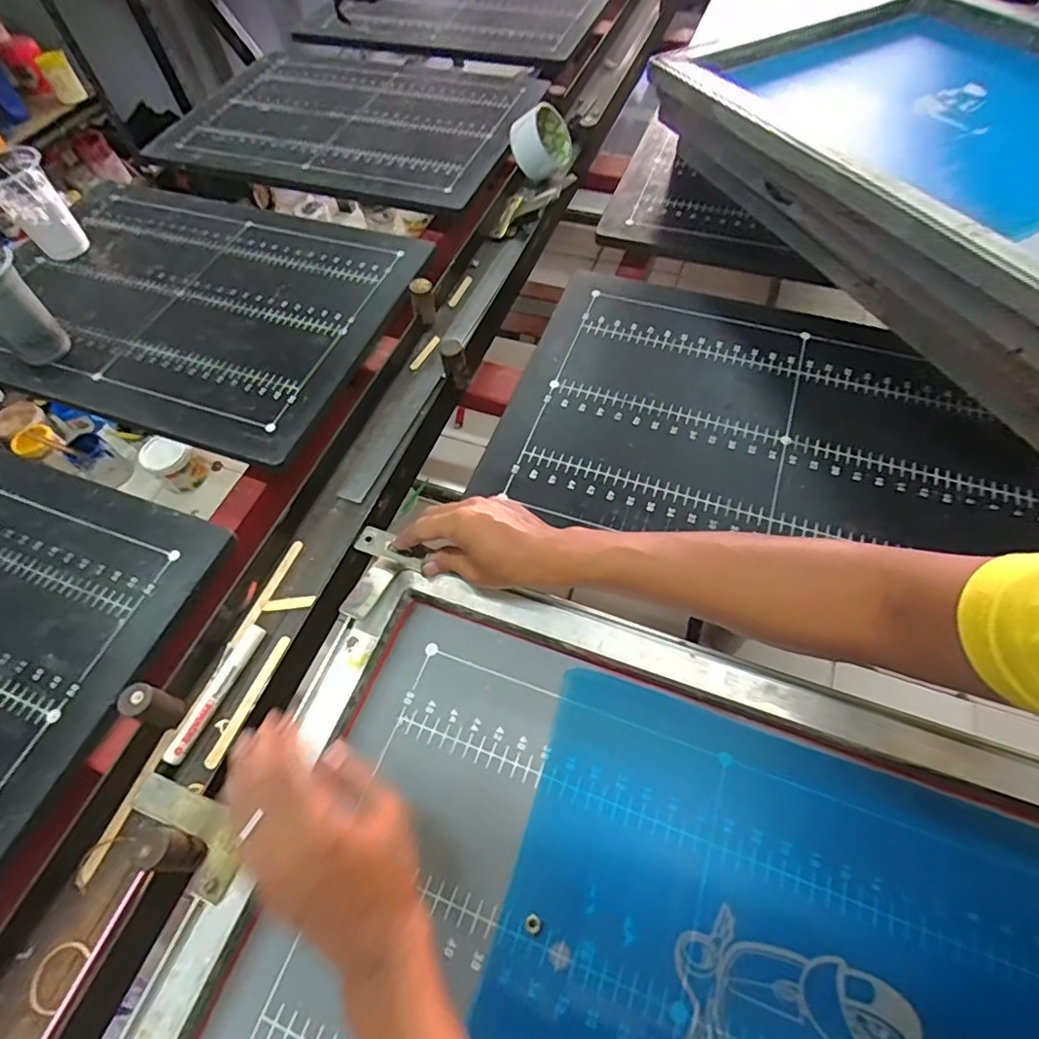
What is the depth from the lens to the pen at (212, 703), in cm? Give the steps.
Edge pixels: (258, 625), (166, 764)
True span across the line of sight ≈ 13.7 cm
Span in pixels = √((258 − 166)² + (764 − 625)²) = 167 px
Focal length ≈ 570 px
Distance from the camera = focal length × true span ÷ span in pixels = 570 × 13.7 ÷ 167 = 46.8 cm
